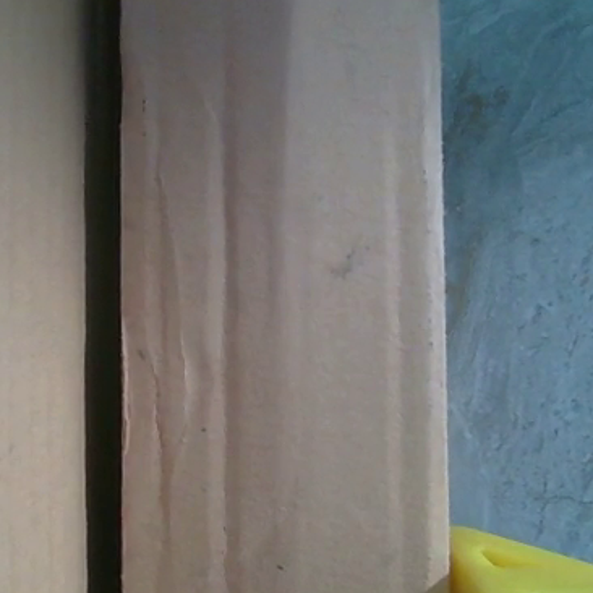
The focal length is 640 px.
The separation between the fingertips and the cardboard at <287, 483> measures 3 centimeters.
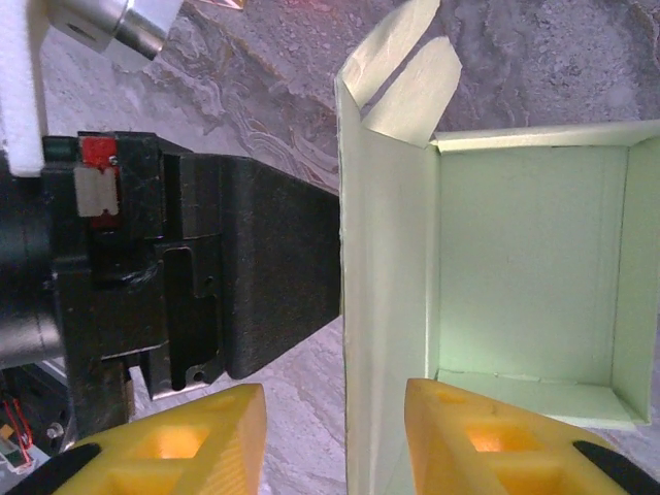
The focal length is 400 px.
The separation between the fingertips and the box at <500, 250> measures 18 centimeters.
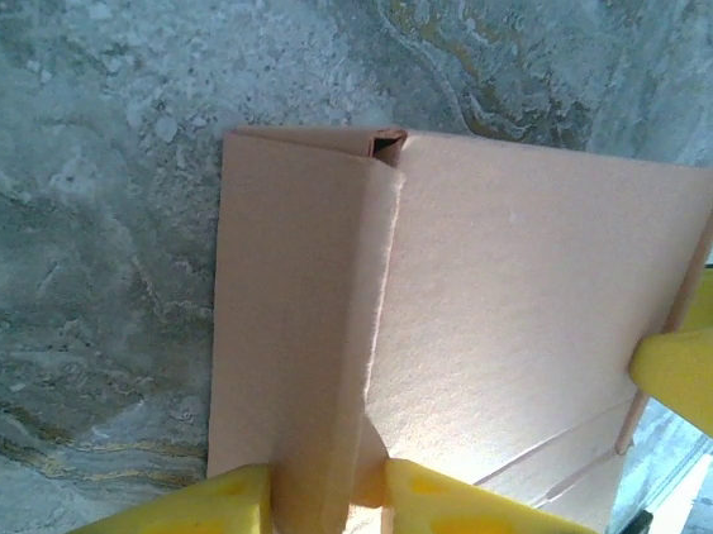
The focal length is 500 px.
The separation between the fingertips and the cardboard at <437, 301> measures 4 centimeters.
